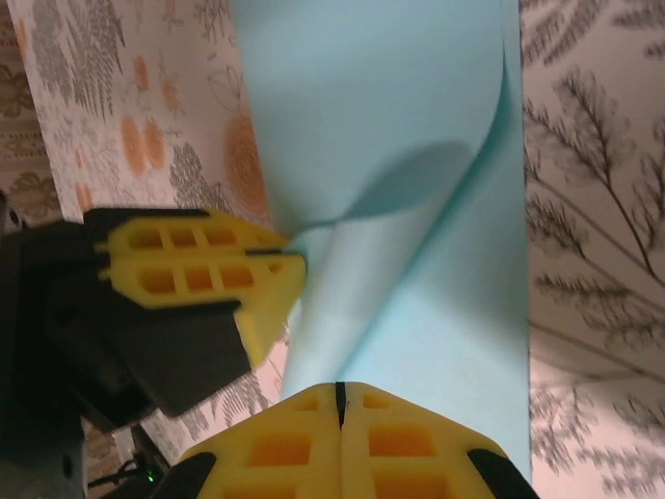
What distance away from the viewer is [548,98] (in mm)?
80

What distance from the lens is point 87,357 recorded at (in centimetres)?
10.6

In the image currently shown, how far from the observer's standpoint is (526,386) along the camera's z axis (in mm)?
98

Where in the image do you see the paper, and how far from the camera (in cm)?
(416, 260), 11.4 cm

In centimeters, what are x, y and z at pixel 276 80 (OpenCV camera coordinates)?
(-2.0, -5.9, 14.1)

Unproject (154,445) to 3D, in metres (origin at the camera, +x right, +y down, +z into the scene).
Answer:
(-0.207, 0.224, 0.458)

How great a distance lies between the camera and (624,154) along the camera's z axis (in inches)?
2.87

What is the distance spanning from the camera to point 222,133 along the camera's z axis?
0.177 m

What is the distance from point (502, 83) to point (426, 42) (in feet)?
0.073

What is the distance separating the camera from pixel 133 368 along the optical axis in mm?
109

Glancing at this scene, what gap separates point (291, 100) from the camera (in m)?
0.138

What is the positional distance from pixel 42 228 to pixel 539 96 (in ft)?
0.439

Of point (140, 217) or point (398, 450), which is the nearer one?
point (398, 450)

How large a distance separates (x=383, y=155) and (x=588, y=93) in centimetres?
5.2

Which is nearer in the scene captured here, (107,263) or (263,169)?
(107,263)

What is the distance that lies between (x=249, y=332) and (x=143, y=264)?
0.120ft

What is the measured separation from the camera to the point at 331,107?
4.91 inches

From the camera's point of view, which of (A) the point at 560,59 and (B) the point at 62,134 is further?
(B) the point at 62,134
